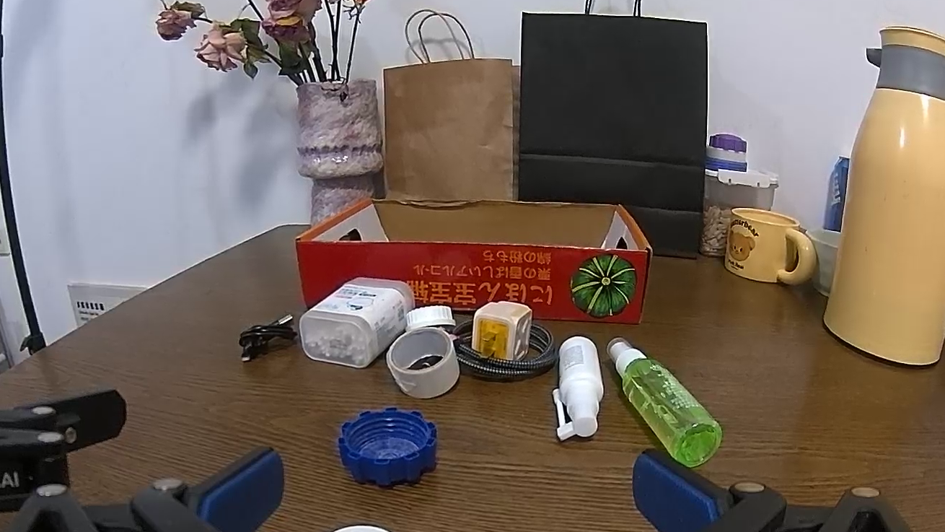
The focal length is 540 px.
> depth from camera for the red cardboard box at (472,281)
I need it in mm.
494
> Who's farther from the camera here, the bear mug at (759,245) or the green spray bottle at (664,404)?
bear mug
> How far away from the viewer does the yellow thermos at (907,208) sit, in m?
0.347
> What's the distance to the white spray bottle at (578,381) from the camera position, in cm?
34.1
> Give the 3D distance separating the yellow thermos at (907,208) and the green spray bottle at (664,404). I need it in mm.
317
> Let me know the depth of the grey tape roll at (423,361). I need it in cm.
39.0
